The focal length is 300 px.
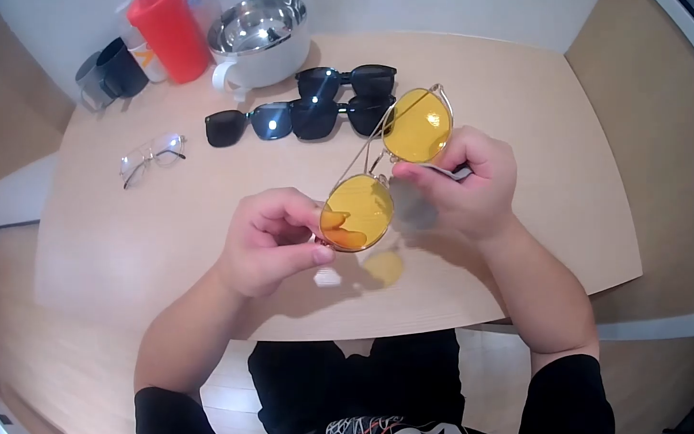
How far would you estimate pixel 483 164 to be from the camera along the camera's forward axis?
20.1 centimetres

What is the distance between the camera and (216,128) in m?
0.395

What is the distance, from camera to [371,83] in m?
0.396

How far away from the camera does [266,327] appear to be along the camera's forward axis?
0.319 metres

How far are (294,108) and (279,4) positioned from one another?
168 millimetres

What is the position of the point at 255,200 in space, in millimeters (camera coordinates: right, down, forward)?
(-70, -13, 219)

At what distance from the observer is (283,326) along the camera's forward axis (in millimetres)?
319

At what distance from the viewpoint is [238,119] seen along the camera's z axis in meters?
0.395

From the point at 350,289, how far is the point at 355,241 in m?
0.130

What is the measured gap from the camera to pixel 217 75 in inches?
13.01

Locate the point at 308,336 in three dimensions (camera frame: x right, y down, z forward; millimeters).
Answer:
(-45, 137, 319)

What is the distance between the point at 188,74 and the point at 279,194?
1.335ft

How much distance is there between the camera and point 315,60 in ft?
1.421

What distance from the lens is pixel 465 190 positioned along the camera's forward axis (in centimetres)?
21.3

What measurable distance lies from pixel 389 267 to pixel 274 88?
1.060ft

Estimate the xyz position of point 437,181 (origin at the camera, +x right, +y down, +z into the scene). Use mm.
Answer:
(67, -26, 211)
